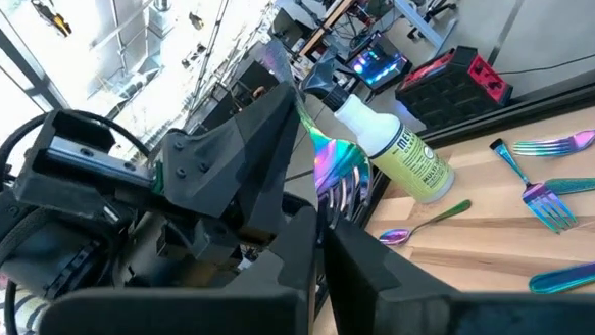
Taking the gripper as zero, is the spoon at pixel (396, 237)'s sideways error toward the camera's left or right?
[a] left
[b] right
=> [b] right
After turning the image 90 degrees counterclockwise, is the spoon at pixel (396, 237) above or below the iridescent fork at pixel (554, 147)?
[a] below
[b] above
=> [a] below
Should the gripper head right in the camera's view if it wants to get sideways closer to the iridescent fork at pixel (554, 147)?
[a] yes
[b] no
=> [a] yes
